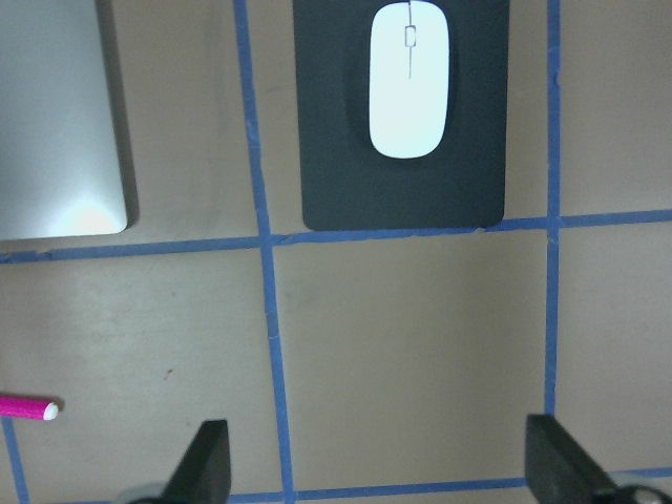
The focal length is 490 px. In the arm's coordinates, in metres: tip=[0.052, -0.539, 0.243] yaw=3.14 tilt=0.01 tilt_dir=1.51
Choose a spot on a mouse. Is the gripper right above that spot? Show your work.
Mouse: at (408, 79)
Going straight down, the gripper lands at: (353, 283)
Gap right in the image ≈ 0.045 m
Gap up in the image ≈ 0.160 m
Image right, in the arm's axes = (cos(yaw), sin(yaw)) = (cos(3.14), sin(3.14)) = (-1.000, 0.002)
Image up, in the arm's axes = (-sin(yaw), cos(yaw)) = (-0.002, -1.000)
Move = gap right × image right + gap up × image up = 0.045 × (-1.000, 0.002) + 0.160 × (-0.002, -1.000) = (-0.045, -0.160) m
Goal = tip + move = (0.052, -0.539) + (-0.045, -0.160) = (0.007, -0.699) m
Length of the move = √((-0.045)² + (-0.160)²) = 0.166 m
Lined up (within 0.02 m)? 0.166 ≥ 0.02, so no
